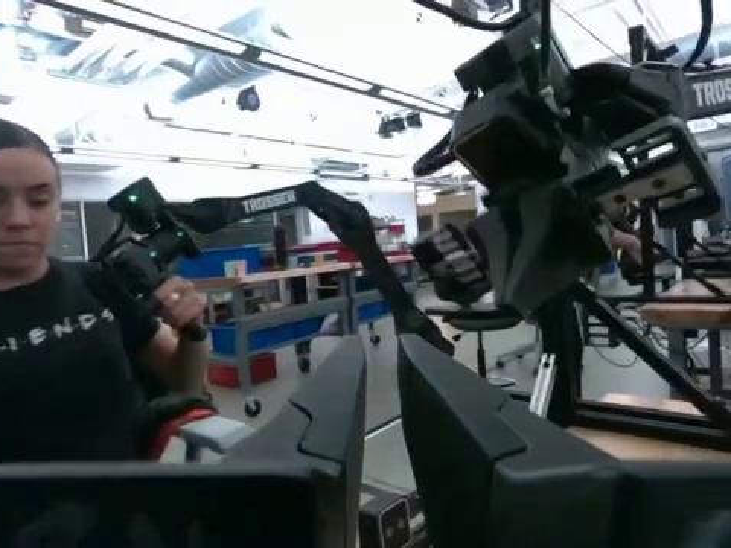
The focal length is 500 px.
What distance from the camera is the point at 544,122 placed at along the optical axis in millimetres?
304

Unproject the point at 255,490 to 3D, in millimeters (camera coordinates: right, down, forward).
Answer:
(-7, 15, 33)

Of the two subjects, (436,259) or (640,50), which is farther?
(640,50)

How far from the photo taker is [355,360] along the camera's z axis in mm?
92

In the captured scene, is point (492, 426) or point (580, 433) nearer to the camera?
point (492, 426)

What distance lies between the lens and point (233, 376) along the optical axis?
402.2 centimetres

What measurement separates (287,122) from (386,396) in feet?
11.109

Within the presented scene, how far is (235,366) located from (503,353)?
6.809 ft

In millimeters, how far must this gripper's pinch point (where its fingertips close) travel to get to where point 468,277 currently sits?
260

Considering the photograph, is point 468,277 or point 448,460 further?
point 468,277

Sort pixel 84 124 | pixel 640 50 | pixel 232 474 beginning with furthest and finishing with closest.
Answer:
pixel 84 124, pixel 640 50, pixel 232 474

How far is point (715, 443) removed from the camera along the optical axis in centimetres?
66.3

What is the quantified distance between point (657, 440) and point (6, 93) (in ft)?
18.168

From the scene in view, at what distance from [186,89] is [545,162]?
5.489 metres

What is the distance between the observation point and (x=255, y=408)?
3.692m

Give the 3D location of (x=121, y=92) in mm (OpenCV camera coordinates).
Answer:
(-2496, -1856, 4875)

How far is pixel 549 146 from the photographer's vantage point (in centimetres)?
30.1

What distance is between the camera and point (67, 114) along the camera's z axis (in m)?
4.614

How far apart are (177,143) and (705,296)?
4905 millimetres

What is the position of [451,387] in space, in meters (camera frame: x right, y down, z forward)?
(0.014, 0.018, 0.079)

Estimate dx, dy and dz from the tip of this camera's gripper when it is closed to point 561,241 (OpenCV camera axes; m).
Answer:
(0.106, -0.037, 0.177)

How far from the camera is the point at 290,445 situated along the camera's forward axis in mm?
60

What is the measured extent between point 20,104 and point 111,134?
807 millimetres

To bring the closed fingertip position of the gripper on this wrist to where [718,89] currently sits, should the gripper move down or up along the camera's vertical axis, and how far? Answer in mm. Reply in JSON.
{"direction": "up", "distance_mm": 188}

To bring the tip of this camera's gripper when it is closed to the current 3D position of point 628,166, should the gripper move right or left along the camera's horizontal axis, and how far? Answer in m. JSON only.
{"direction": "right", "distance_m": 0.141}

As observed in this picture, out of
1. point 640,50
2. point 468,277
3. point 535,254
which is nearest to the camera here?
point 535,254

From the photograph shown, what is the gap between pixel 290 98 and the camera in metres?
5.609
